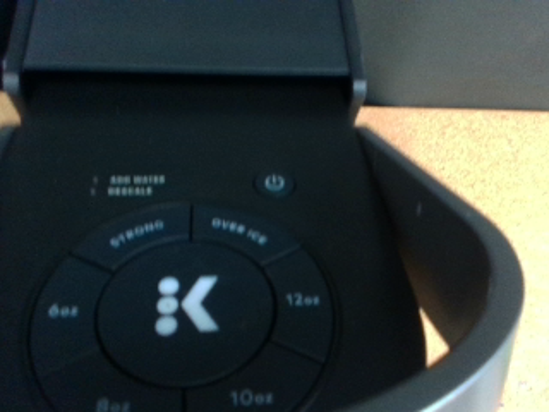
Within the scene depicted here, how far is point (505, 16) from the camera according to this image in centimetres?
43.0

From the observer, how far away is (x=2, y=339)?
0.376ft

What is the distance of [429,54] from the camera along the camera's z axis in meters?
0.47

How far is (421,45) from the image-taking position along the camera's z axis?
0.46 m
